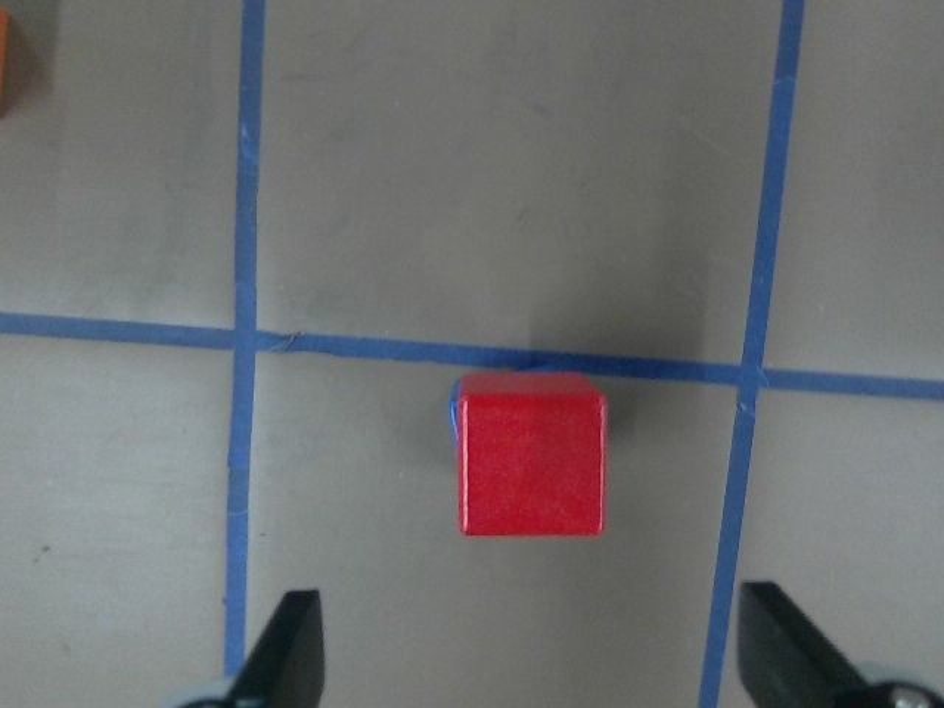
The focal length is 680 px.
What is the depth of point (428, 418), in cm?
32.3
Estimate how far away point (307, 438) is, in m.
0.324
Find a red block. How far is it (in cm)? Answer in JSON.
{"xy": [533, 428], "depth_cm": 22.7}
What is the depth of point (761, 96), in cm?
30.5
